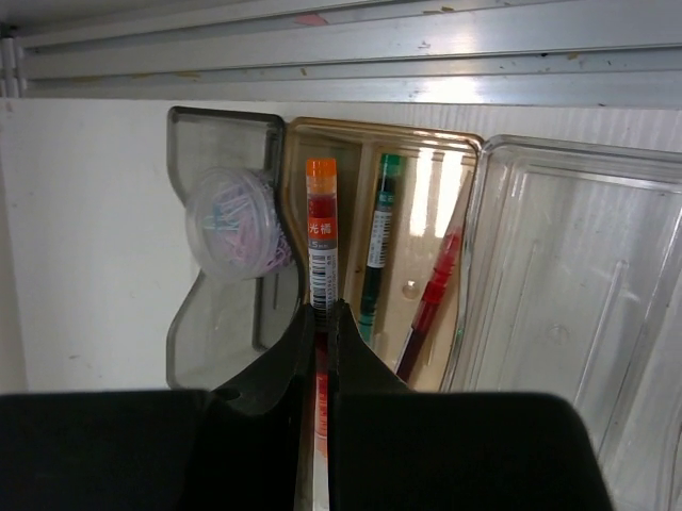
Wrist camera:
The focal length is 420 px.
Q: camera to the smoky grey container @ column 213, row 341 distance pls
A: 10.5 inches
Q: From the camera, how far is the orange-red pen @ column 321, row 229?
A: 5.3 inches
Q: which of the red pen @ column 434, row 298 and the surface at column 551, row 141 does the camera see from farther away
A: the red pen @ column 434, row 298
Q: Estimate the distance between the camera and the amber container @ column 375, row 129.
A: 8.6 inches
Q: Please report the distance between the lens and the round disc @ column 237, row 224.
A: 8.4 inches
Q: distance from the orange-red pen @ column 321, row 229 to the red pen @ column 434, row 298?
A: 3.8 inches
